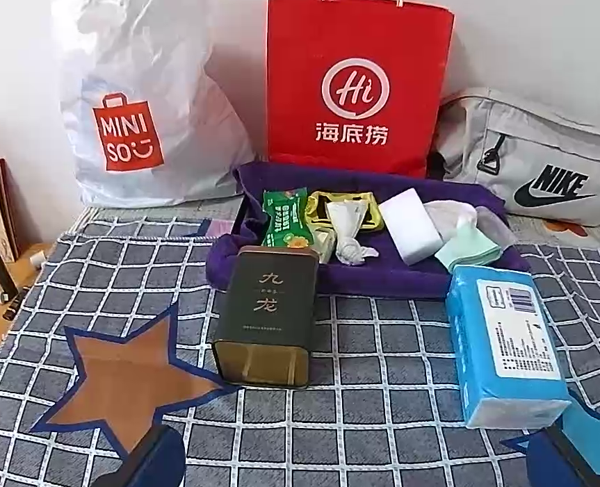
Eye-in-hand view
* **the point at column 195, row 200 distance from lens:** 0.583 meters.
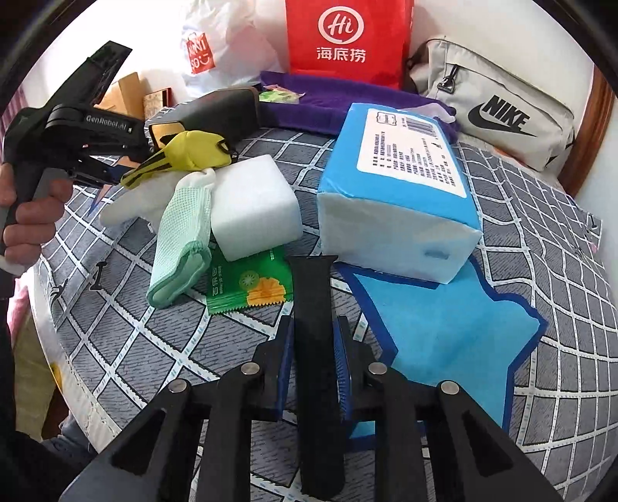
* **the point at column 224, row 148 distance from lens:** 0.166 meters.
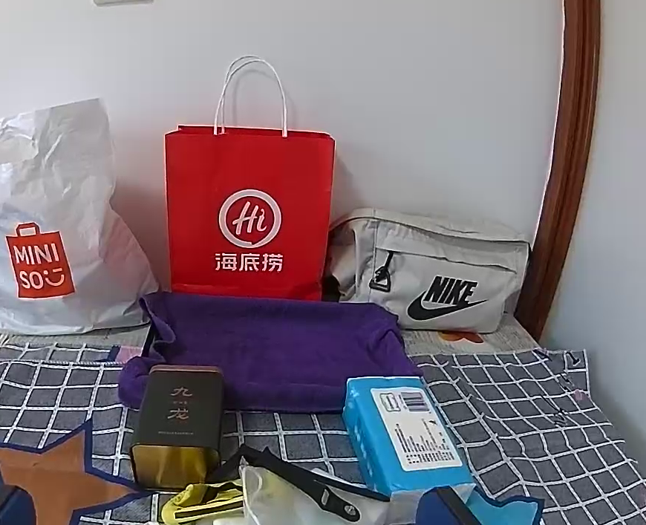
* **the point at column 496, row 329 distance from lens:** 0.774 meters.
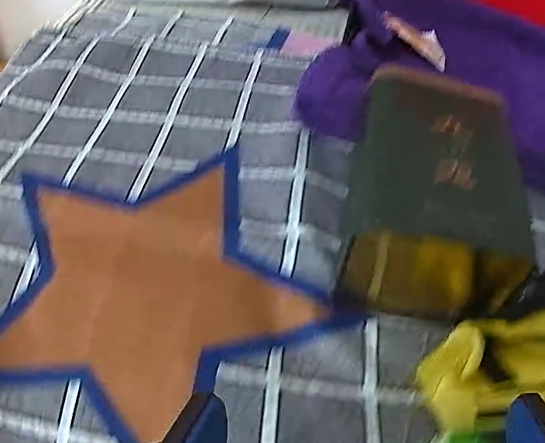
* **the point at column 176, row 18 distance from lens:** 0.362 meters.
